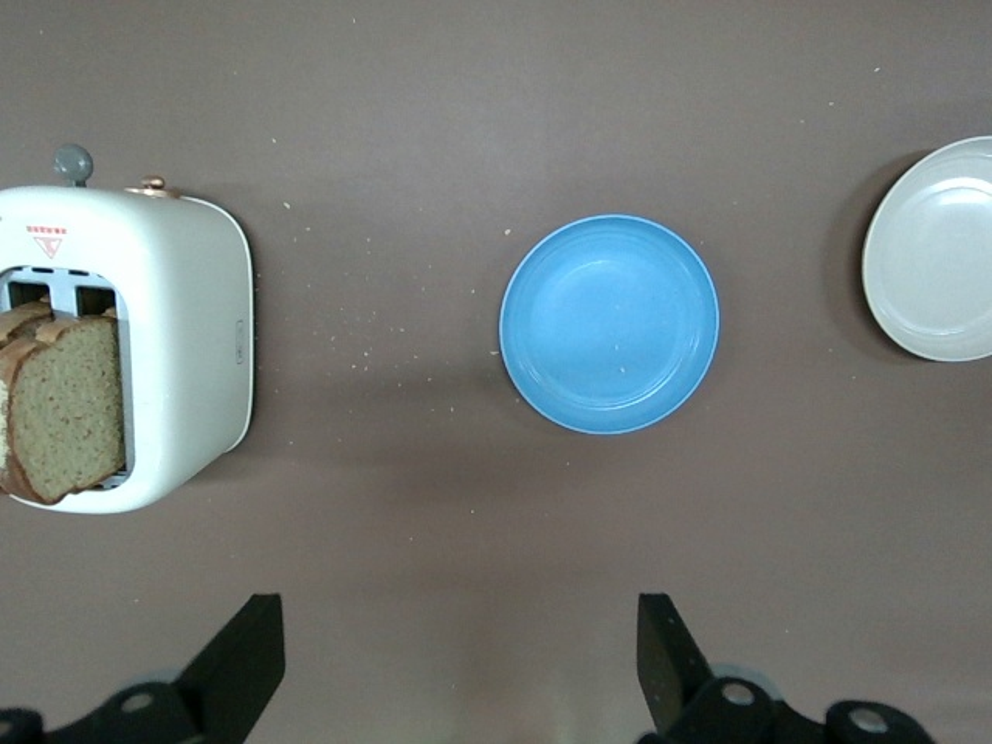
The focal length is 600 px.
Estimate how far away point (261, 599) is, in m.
0.156
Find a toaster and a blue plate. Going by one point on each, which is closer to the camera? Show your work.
Toaster: pixel (188, 343), depth ≈ 42.3 cm
Blue plate: pixel (608, 324), depth ≈ 55.7 cm
Comparison: 42.3 < 55.7
Answer: toaster
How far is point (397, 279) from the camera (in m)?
0.548
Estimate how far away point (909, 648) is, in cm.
65.0
